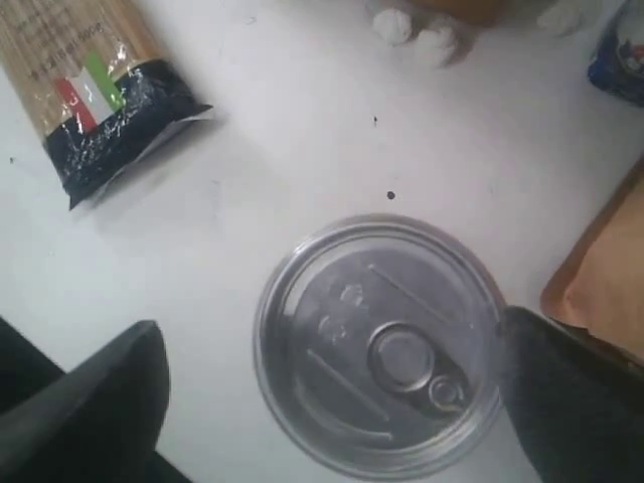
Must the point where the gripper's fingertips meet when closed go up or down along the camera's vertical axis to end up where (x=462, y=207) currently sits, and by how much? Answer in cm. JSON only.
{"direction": "up", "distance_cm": 4.0}

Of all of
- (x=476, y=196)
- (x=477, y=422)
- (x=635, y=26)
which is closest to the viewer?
(x=477, y=422)

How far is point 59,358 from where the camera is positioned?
28.6 cm

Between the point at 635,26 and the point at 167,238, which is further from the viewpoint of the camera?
the point at 167,238

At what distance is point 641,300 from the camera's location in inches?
6.96

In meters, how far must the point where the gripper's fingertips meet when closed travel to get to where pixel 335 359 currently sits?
0.031

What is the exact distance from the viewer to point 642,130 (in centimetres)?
25.6

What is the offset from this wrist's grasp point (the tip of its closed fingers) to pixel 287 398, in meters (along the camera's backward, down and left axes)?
(-0.029, 0.020, 0.012)

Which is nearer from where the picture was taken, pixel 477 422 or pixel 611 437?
pixel 611 437

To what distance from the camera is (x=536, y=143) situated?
263mm

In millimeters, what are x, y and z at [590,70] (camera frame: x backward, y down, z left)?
(-253, -75, -136)

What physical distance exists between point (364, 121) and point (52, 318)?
0.212 m

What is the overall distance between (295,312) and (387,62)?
0.177 meters

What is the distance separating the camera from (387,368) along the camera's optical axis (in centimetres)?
14.6

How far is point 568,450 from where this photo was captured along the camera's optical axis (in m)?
0.090

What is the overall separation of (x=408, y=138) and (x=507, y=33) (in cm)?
7.7

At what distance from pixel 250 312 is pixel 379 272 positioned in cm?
14.0

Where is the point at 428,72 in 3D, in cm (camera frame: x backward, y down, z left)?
(-27.5, -8.1, -5.9)

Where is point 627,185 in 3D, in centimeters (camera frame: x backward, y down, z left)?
(-24.6, -1.7, -15.0)

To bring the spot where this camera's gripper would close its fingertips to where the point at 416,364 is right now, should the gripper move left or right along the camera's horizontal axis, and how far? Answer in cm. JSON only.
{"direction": "right", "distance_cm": 2.6}

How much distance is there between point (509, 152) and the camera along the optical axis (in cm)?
26.4

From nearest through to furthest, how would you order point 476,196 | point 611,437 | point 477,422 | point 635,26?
point 611,437 < point 477,422 < point 635,26 < point 476,196

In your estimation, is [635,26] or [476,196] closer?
[635,26]

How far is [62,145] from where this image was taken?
0.937 ft

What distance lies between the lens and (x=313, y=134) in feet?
0.918

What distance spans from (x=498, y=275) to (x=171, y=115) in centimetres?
19.4

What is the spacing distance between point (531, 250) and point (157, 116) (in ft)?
0.691
